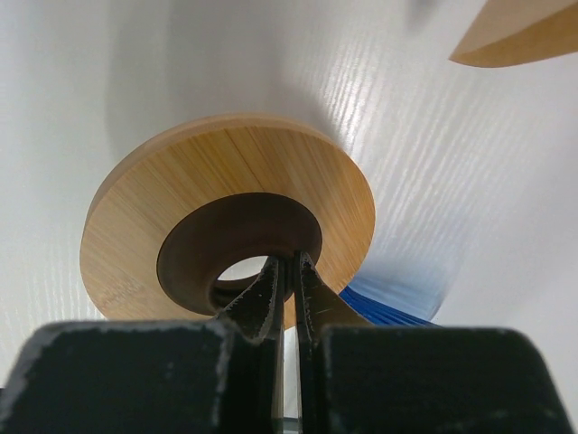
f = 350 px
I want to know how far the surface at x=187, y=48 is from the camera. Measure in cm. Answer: Relative to the camera, the surface at x=187, y=48 sits at a depth of 15.3 cm.
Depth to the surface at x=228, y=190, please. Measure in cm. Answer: The camera sees the surface at x=228, y=190 at a depth of 11.8 cm.
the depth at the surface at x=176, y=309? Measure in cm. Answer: In camera coordinates, the surface at x=176, y=309 has a depth of 14.6 cm.
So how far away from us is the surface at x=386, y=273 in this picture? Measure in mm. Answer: The z-distance from the camera to the surface at x=386, y=273 is 223 mm.
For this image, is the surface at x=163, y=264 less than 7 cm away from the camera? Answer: No
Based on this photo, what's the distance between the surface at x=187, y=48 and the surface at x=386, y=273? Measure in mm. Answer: The distance from the surface at x=187, y=48 to the surface at x=386, y=273 is 167 mm.
